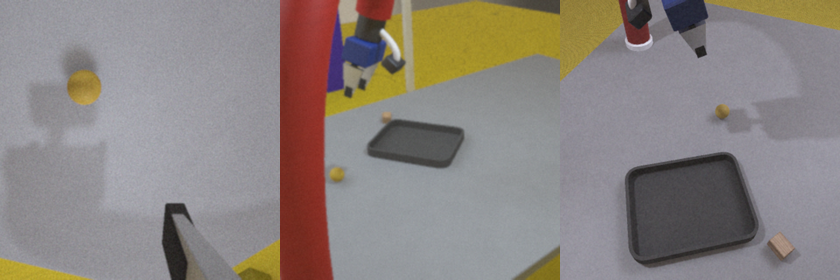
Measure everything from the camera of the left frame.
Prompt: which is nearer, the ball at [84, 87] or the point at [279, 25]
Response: The ball at [84, 87].

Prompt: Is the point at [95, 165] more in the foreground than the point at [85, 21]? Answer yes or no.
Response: No.

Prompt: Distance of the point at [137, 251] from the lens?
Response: Approximately 23.5 inches.

